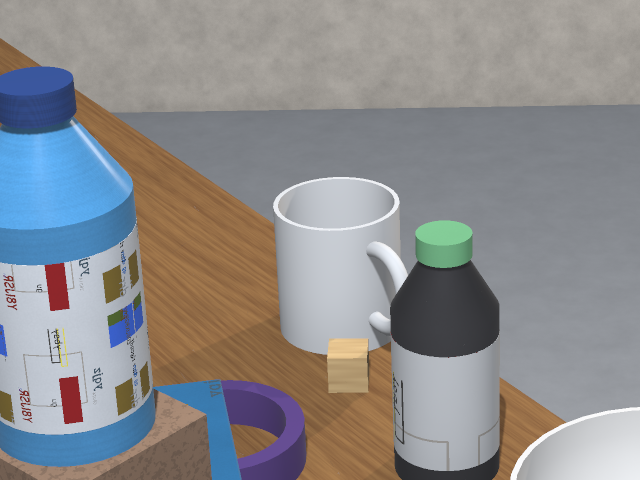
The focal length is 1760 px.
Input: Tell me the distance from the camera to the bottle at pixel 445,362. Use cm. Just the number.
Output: 92.8
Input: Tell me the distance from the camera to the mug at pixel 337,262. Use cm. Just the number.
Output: 107.7
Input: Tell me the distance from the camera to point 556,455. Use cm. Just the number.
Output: 90.4
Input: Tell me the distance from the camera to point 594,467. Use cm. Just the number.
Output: 91.7
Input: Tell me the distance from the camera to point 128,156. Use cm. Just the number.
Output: 140.3
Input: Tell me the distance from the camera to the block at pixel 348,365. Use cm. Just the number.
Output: 105.6
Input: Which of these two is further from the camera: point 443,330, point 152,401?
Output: point 443,330
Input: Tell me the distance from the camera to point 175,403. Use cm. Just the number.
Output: 73.4
